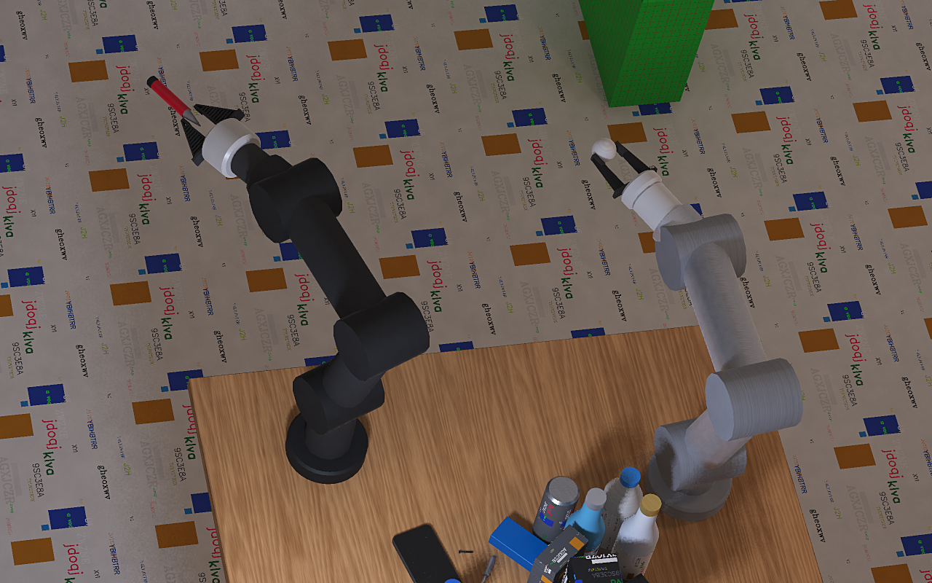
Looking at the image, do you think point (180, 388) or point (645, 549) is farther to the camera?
point (180, 388)

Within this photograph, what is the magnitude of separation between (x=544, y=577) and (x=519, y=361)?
49.3 cm

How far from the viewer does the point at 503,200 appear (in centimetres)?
678.4

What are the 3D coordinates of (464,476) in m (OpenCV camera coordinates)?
(-0.003, 0.290, 5.356)

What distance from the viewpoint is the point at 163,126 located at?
22.173 feet

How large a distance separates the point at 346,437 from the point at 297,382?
134mm

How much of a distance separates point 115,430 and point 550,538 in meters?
1.338

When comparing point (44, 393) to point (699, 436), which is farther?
point (44, 393)

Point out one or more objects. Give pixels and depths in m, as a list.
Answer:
- bottle (638, 538): 5.159 m
- plug (488, 568): 5.260 m

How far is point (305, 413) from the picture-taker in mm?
5205

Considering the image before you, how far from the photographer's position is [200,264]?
259.61 inches

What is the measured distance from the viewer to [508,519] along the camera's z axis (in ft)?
17.383

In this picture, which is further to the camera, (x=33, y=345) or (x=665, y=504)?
(x=33, y=345)

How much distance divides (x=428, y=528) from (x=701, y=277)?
57.5 centimetres

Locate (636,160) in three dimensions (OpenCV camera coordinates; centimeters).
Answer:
(27.2, -20.9, 545.9)

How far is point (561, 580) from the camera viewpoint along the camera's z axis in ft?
16.888

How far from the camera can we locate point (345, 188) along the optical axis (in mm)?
6743

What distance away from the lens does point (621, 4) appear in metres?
6.792
